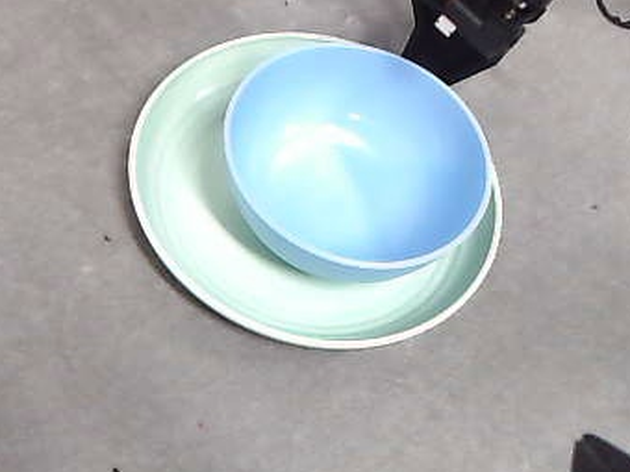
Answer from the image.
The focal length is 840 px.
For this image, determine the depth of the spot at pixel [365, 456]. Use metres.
0.395 m
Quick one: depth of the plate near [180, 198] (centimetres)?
43.7 cm
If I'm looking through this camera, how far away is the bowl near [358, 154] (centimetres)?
47.8 cm
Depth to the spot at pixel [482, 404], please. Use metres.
0.423 m
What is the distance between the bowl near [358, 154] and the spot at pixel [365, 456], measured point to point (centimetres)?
17.2 cm
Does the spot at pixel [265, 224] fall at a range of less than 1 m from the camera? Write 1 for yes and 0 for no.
1
